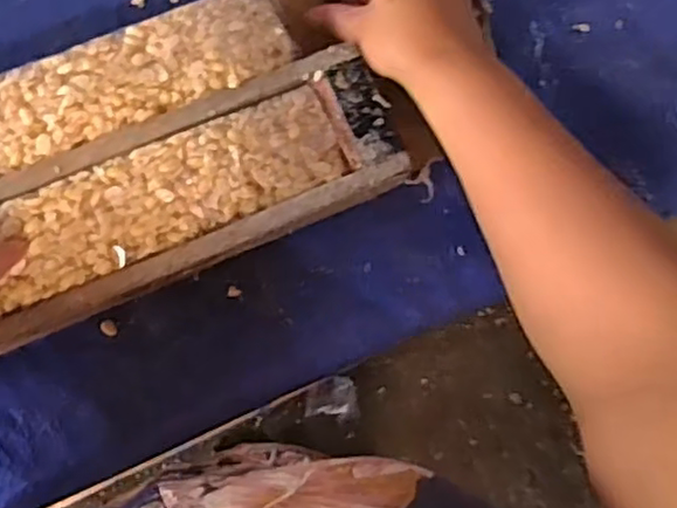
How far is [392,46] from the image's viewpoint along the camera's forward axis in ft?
1.450

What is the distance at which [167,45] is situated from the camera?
1.459 ft

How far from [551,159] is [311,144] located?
131mm

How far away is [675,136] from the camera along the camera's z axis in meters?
0.528

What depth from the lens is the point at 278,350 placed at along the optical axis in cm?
45.3

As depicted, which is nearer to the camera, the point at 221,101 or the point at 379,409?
the point at 221,101

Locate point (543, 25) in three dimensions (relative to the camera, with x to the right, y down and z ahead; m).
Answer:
(0.136, -0.156, 0.539)

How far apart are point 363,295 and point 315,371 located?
56 millimetres

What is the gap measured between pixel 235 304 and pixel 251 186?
7.7 cm

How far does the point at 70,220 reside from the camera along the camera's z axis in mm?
405

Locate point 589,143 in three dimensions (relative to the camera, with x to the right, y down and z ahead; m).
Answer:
(0.161, -0.073, 0.525)

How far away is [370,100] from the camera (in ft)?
1.485

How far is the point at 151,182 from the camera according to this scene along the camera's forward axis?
0.419 metres

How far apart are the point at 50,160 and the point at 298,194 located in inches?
5.72

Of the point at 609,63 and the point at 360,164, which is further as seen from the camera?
the point at 609,63

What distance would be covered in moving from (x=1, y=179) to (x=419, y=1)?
25.9cm

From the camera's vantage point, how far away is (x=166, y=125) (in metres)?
0.431

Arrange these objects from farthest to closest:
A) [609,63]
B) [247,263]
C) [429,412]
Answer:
[429,412]
[609,63]
[247,263]

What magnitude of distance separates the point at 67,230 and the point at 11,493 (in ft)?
0.505

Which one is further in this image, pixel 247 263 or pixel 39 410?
pixel 247 263

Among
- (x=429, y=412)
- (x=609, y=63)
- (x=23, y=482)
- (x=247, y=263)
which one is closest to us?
(x=23, y=482)

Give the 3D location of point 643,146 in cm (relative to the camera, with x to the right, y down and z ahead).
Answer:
(19.3, -7.0, 52.4)

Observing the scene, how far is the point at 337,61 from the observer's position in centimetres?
45.7
